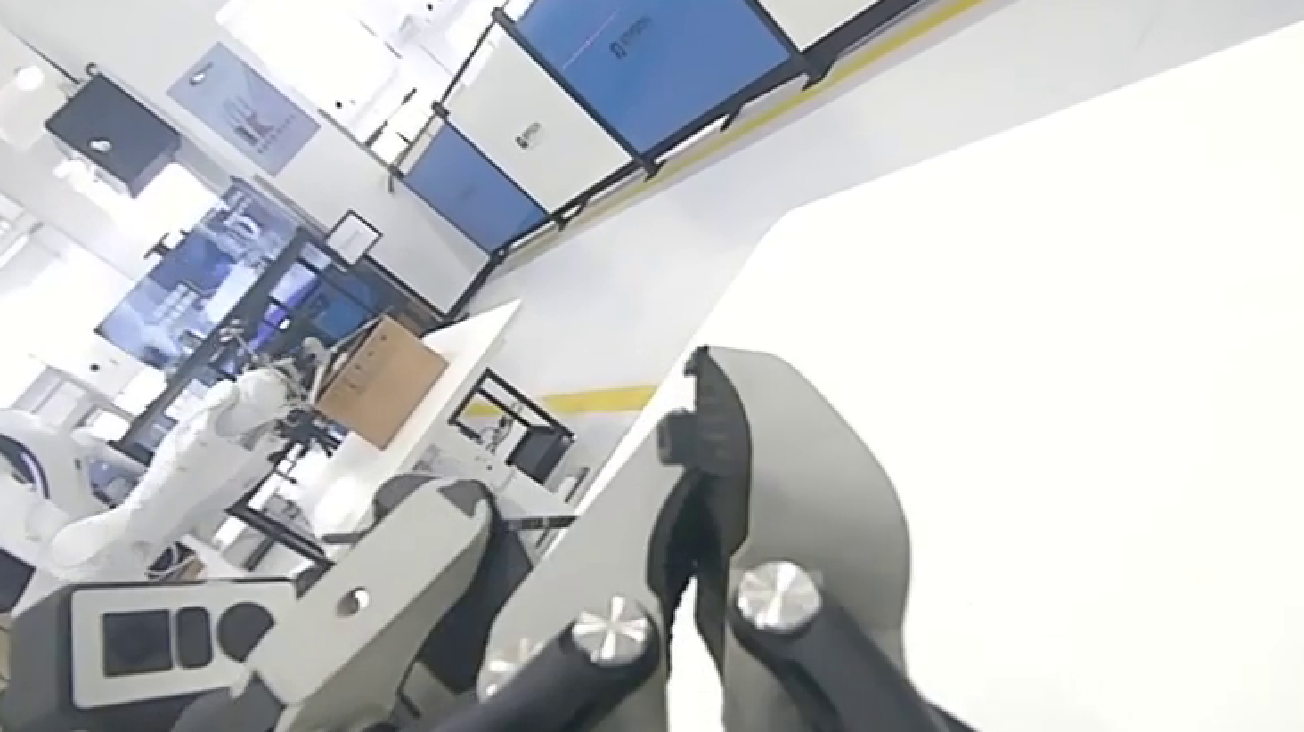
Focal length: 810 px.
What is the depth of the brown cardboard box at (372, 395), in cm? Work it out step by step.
Physical size ≈ 24.0 cm
Edges: (348, 429), (416, 335)
Apparent size = √((416 - 348)² + (429 - 335)²) = 116 px
Depth = focal length · physical size / apparent size = 810 · 24.0 / 116 = 167.6 cm
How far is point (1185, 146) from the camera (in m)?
0.374
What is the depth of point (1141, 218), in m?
0.366
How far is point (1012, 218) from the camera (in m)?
0.441
